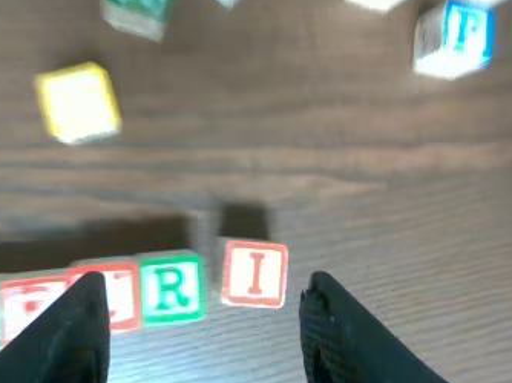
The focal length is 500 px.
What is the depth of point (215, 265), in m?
0.265
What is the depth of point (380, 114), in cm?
29.4
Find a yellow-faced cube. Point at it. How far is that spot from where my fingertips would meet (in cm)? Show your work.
Where the fingertips would meet: at (196, 300), depth ≈ 9.5 cm
Yellow-faced cube: at (77, 98), depth ≈ 23.7 cm
Ahead = object depth - fingertip depth = 23.7 - 9.5 = 14.2 cm
Right of the fingertips ≈ -5.8 cm
Down from the fingertips ≈ -4.6 cm
Total distance = √(ahead² + right² + down²) = √(14.2² + (-5.8)² + (-4.6)²) = 16.0 cm
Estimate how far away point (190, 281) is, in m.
0.232
